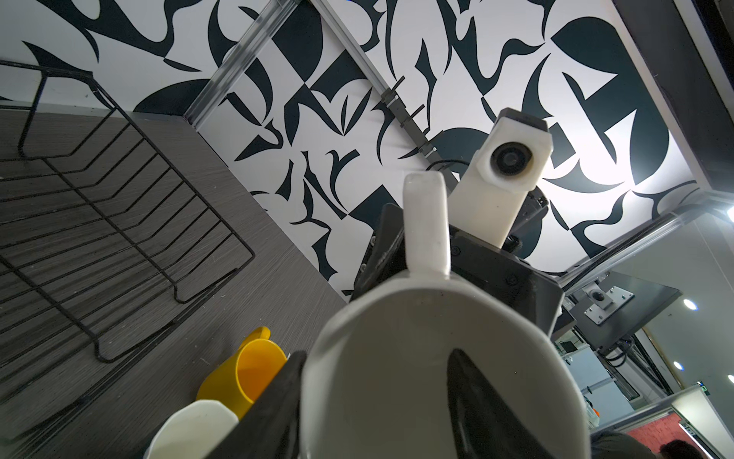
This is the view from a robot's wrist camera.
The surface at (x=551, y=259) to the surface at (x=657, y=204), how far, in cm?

28.2

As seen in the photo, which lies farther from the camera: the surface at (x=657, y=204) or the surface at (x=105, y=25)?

surface at (x=657, y=204)

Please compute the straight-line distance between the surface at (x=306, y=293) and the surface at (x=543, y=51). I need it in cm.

80.0

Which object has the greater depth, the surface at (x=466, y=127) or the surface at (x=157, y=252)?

surface at (x=466, y=127)

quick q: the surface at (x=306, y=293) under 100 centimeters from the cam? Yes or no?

yes

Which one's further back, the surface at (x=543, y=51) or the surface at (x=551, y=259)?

surface at (x=551, y=259)

